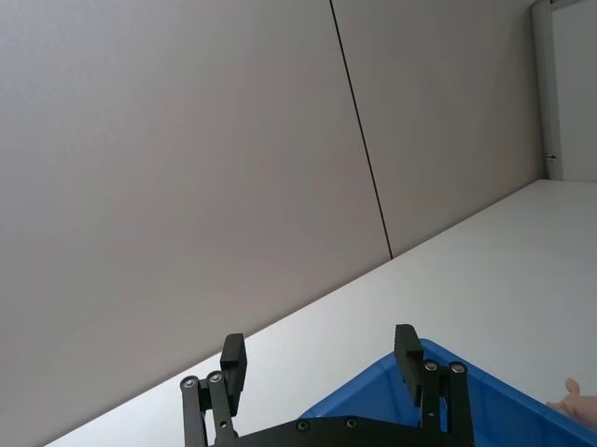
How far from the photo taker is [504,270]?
51.6 centimetres

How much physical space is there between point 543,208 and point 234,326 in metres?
0.58

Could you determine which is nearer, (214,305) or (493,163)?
(214,305)

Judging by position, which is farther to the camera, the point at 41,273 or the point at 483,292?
the point at 483,292

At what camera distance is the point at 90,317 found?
43.6 centimetres

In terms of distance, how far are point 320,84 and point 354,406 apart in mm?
425

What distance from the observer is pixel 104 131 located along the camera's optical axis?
0.42 metres

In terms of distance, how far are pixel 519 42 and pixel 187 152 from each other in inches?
25.62

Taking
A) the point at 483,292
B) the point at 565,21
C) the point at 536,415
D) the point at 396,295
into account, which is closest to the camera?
the point at 536,415

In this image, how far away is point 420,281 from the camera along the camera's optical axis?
0.55m

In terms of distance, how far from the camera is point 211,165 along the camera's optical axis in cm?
48.1

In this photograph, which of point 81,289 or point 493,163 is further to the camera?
point 493,163

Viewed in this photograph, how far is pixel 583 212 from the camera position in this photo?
0.61 m

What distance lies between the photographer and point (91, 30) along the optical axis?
0.40m

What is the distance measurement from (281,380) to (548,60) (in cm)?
72.1

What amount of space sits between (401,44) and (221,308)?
0.49 metres

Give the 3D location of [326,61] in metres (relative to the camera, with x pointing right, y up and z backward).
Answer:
(0.039, 0.229, -0.536)

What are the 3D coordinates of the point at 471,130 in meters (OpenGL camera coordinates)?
(0.319, 0.162, -0.680)

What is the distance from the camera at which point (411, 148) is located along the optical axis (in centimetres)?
62.8

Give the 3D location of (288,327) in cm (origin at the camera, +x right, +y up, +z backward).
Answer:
(-1.6, -15.7, -52.7)

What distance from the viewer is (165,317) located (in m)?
0.48

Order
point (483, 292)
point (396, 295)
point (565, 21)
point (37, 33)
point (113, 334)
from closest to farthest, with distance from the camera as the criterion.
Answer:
1. point (37, 33)
2. point (113, 334)
3. point (483, 292)
4. point (396, 295)
5. point (565, 21)

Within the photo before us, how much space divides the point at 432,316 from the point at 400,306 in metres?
0.05
